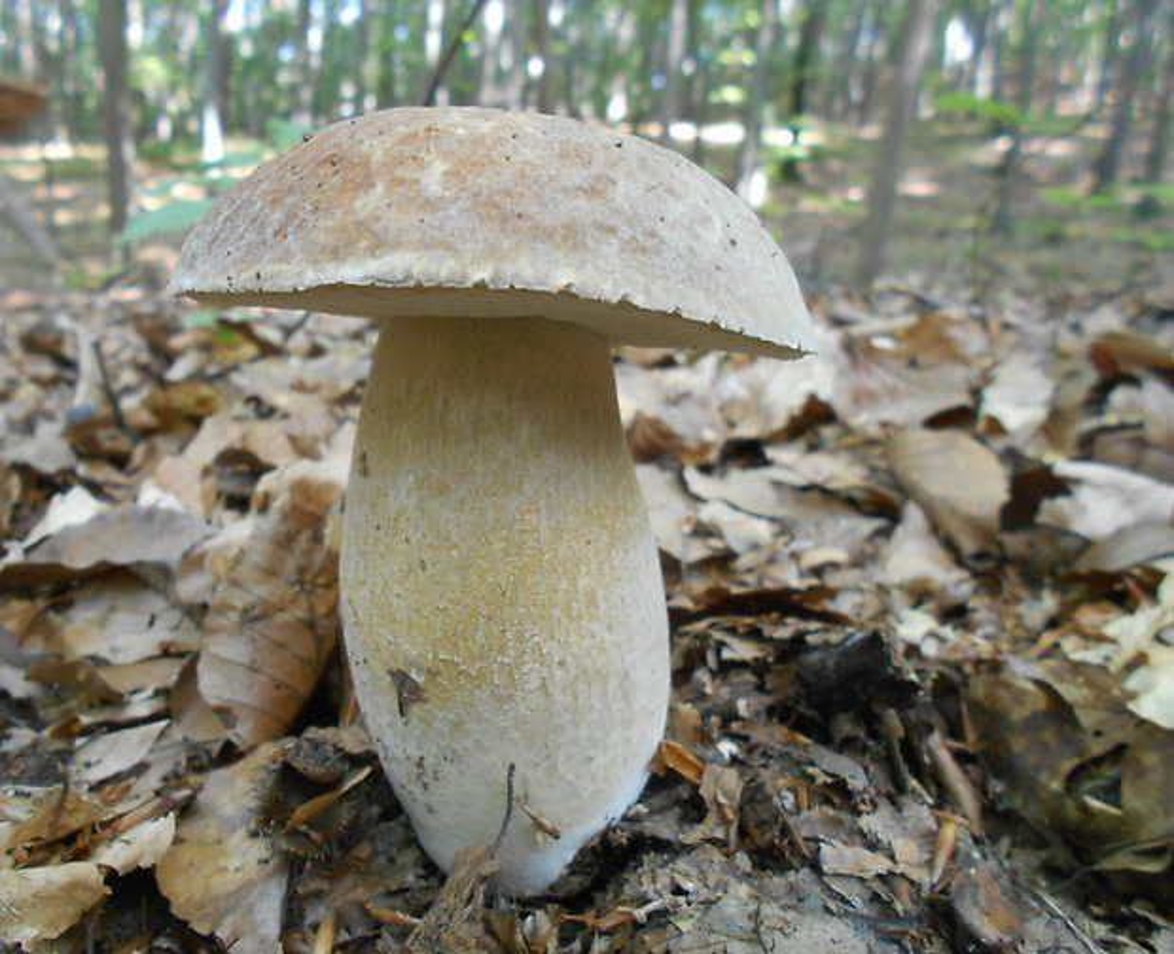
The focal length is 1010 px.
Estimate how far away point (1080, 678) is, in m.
0.24
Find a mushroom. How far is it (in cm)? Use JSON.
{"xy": [502, 438], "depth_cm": 19.9}
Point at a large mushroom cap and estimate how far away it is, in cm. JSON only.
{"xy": [502, 233], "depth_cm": 15.8}
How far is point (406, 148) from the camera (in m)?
0.17
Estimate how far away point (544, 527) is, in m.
0.20
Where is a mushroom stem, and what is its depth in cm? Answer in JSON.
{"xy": [500, 591], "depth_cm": 20.0}
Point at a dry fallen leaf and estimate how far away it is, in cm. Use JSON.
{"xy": [273, 610], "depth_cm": 25.2}
